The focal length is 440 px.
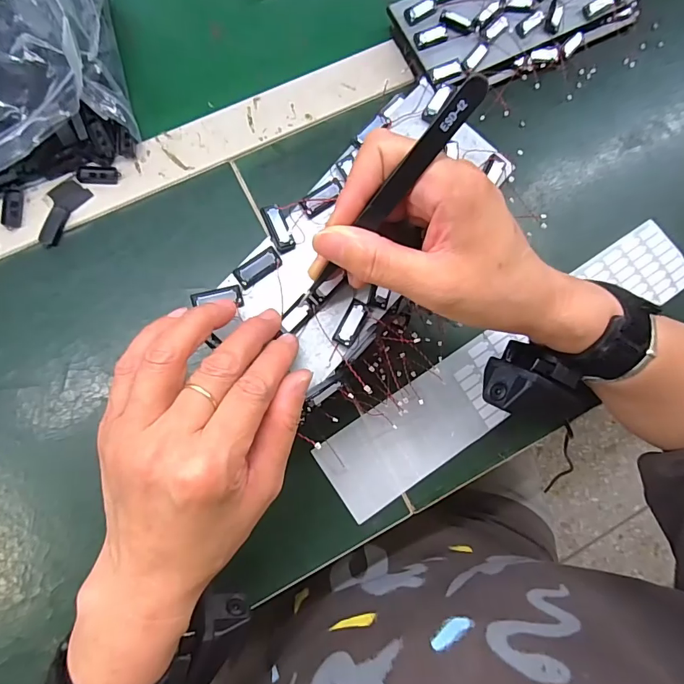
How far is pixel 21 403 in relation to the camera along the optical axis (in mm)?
296

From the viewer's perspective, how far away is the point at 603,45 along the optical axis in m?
0.369

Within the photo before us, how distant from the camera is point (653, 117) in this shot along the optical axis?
1.232 feet

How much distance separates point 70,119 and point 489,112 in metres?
0.320

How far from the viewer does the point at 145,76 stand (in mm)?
348

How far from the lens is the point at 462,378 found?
0.331 m

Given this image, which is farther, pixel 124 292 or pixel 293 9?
pixel 293 9

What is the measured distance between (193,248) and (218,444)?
19.4 centimetres

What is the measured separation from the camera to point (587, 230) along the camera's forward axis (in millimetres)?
357

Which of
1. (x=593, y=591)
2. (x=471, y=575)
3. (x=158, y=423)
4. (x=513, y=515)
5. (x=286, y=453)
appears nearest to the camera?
(x=158, y=423)

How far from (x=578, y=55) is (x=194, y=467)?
431 millimetres

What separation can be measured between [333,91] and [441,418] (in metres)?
0.273

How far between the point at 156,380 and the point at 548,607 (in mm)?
252

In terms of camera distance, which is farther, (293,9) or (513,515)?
(513,515)

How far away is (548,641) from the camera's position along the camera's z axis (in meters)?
0.232

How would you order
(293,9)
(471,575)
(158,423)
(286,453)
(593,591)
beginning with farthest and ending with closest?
(293,9) > (471,575) > (593,591) > (286,453) > (158,423)

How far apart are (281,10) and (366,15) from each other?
7.2 centimetres

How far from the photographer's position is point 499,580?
286 mm

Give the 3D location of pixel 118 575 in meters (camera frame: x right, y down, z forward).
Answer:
(-0.105, 0.109, 0.205)

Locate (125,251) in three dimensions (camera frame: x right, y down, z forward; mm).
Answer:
(-159, -67, 322)

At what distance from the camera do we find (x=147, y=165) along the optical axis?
0.333m

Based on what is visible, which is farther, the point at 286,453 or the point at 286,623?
the point at 286,623

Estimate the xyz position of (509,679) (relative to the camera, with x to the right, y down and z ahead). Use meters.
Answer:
(0.085, 0.172, 0.223)
